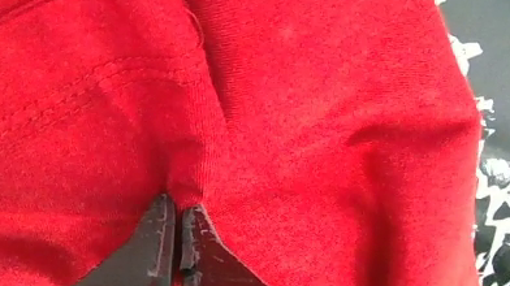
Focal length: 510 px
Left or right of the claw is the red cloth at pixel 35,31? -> left
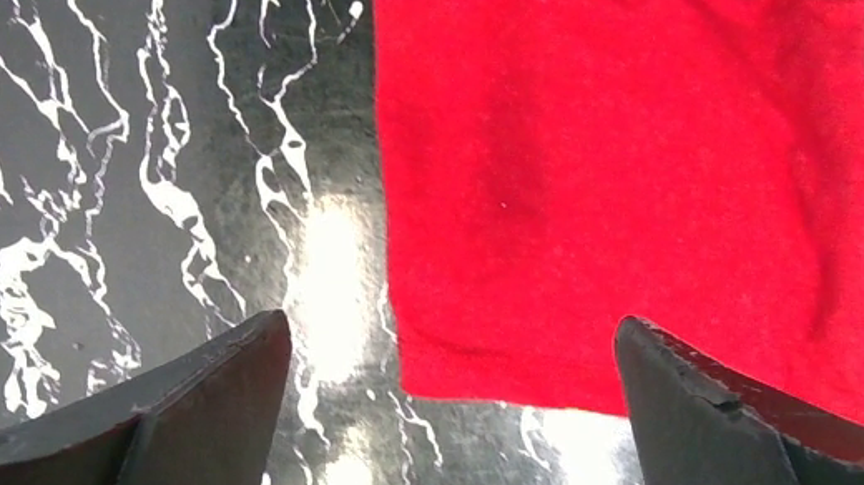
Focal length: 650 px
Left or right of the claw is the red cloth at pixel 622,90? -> right
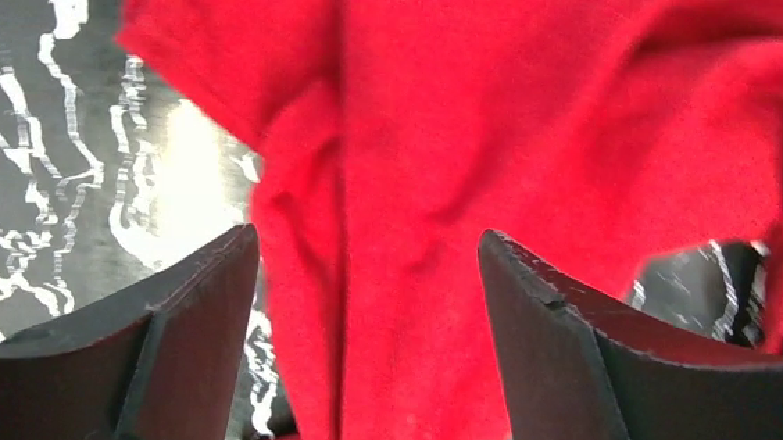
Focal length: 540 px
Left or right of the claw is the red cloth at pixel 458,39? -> right
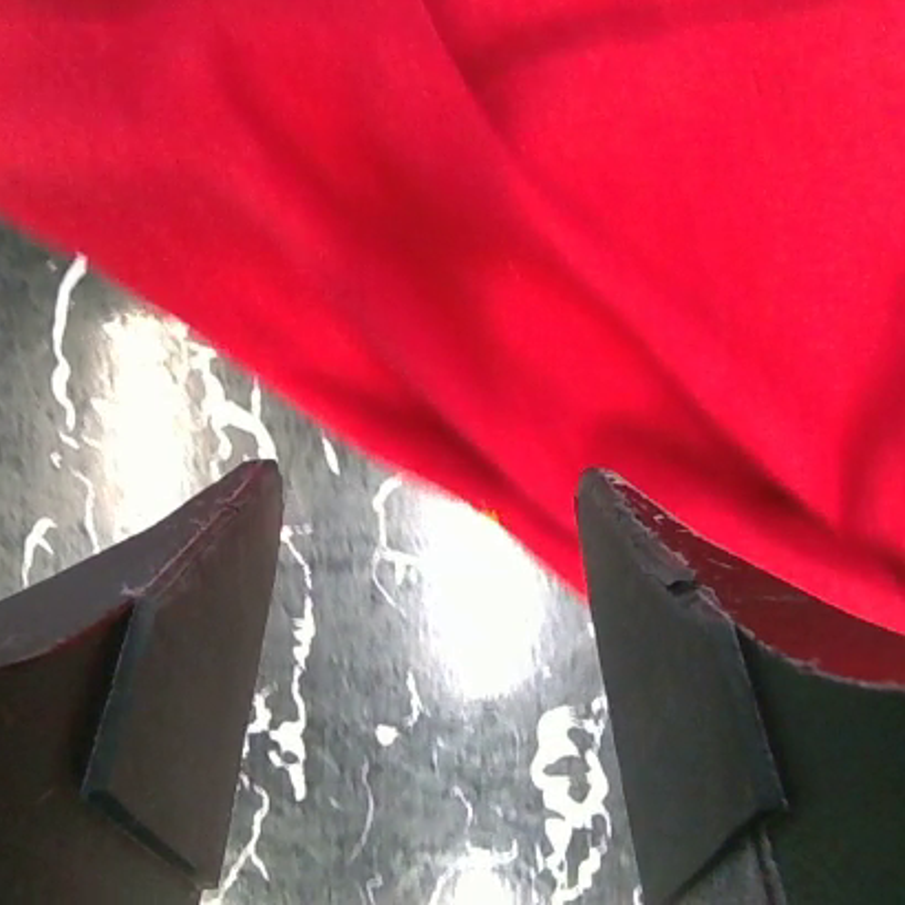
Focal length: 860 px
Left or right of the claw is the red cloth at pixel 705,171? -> right
